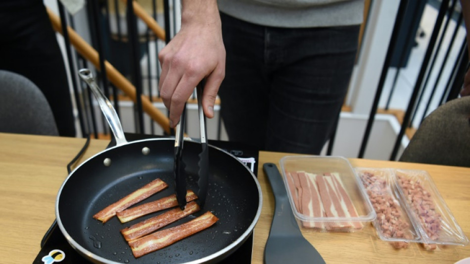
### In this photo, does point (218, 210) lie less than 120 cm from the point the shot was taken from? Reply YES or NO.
YES

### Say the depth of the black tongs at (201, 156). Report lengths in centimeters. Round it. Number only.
61

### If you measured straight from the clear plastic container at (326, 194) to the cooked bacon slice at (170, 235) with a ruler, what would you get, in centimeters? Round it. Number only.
24

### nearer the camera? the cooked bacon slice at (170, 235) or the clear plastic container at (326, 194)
cooked bacon slice

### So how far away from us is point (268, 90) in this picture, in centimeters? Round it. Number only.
102

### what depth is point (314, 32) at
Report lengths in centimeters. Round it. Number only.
90

